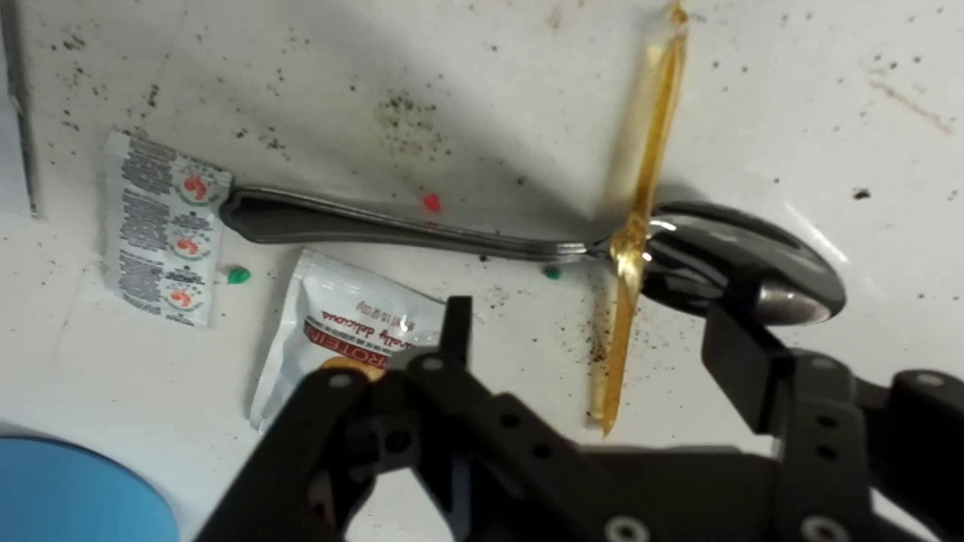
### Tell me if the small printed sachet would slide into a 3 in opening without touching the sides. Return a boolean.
True

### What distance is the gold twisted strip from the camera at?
6.9 in

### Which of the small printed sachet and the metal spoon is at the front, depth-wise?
The metal spoon

